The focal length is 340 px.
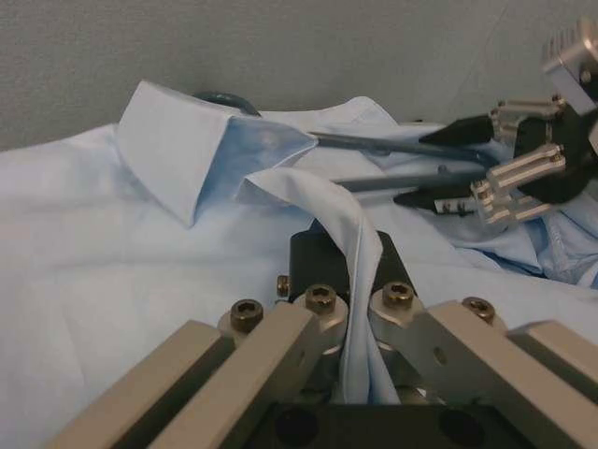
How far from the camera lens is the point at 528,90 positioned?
19.18 inches

